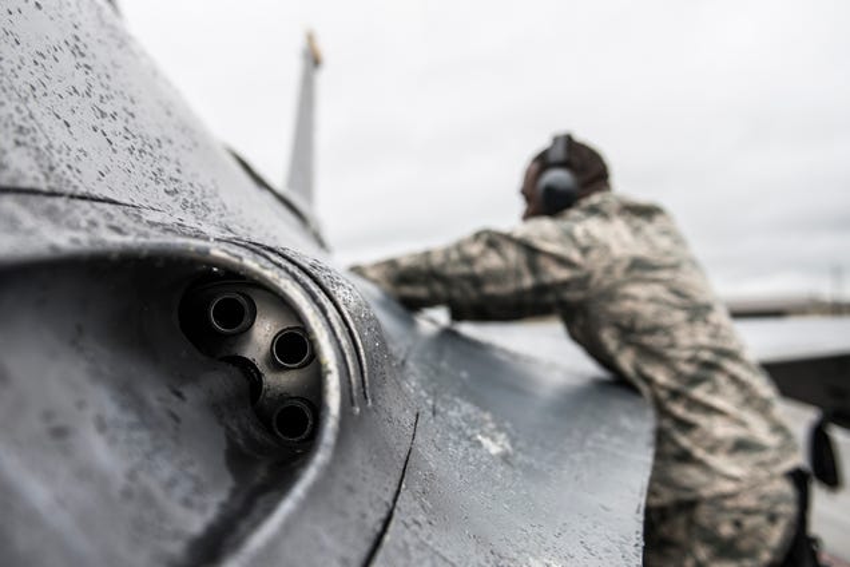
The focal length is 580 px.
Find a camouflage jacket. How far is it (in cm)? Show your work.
Pixel: (622, 329)
Edges: (477, 233), (798, 462)
Size in pixels = √((798 - 477)² + (462 - 233)²) = 394 px
Physical size ≈ 97.0 cm
Depth = focal length · physical size / size in pixels = 580 · 97.0 / 394 = 142.8 cm
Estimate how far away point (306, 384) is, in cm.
57.8
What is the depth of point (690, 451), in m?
1.412
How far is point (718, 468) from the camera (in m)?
1.377
